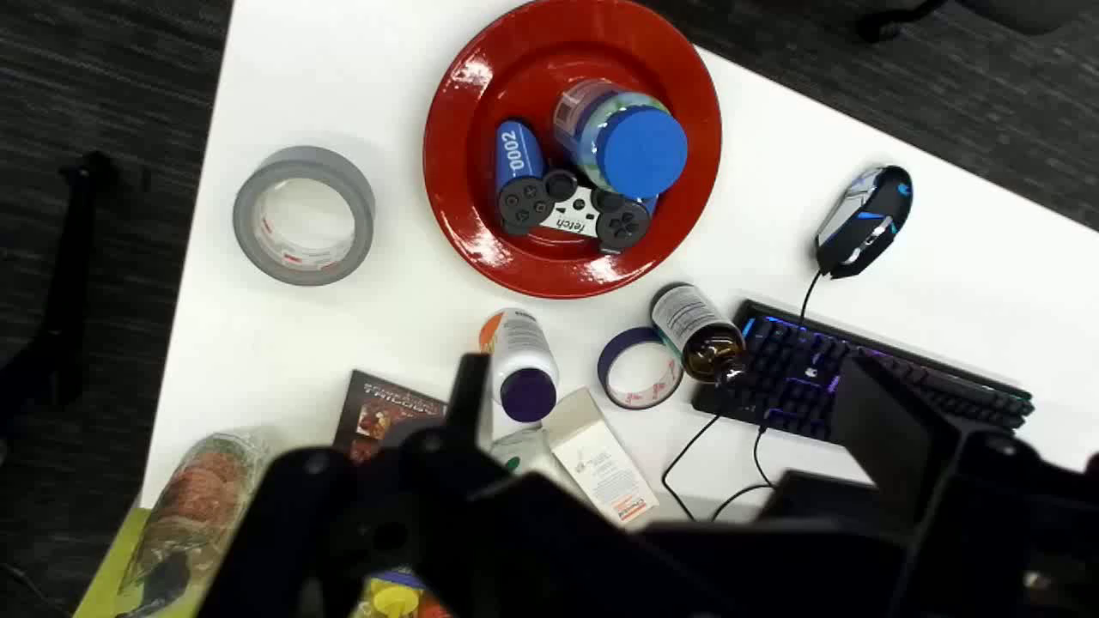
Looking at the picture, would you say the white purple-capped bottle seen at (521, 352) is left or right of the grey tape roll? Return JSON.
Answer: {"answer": "right"}
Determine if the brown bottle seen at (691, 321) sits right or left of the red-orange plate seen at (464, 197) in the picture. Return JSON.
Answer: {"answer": "right"}
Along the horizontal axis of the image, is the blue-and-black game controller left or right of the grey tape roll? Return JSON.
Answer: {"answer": "right"}
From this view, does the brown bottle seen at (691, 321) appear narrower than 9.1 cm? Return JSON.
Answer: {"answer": true}
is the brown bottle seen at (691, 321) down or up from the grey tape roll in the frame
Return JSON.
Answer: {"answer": "down"}
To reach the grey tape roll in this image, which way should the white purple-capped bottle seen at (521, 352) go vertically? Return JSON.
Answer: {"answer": "up"}
